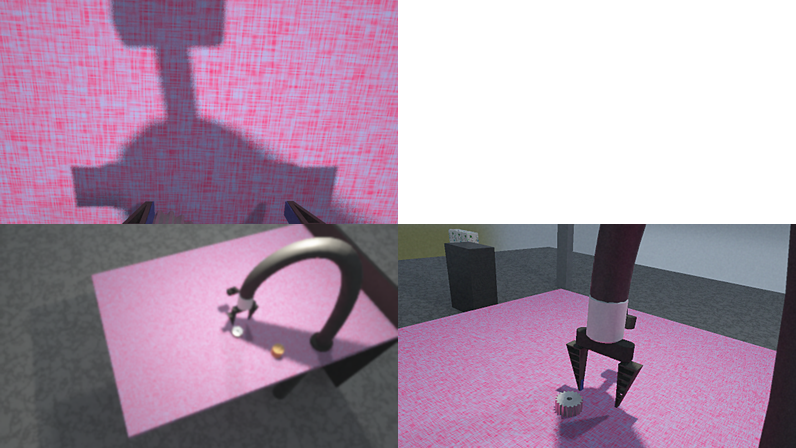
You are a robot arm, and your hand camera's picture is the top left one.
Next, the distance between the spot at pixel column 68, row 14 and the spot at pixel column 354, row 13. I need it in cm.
14.5
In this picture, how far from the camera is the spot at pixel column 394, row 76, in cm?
12.0
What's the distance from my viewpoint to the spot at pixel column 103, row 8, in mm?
110
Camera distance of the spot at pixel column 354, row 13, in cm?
11.2
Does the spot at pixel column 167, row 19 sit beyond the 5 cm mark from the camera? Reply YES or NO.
YES
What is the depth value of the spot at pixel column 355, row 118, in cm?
12.6
